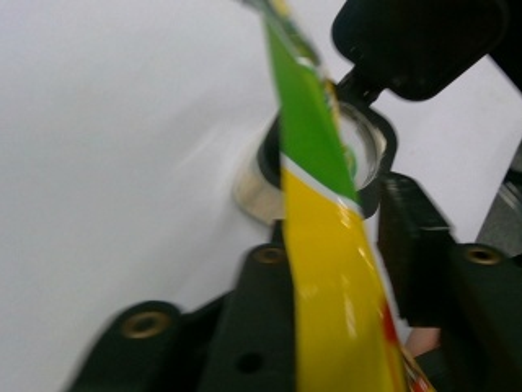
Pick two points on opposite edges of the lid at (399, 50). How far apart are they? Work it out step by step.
Physical span ≈ 8.1 cm
Opposite edges: (338, 50), (491, 50)
Apparent span = 491 − 338 = 153 px
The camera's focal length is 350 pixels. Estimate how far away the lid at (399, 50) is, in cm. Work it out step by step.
Depth = focal length × physical span ÷ apparent span = 350 × 8.1 ÷ 153 = 18.5 cm
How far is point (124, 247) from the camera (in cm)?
21.3
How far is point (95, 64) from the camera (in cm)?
23.3
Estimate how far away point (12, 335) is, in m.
0.18
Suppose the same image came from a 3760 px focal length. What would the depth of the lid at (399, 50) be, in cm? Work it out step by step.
Depth = focal length × physical span ÷ apparent span = 3760 × 8.1 ÷ 153 = 199.1 cm
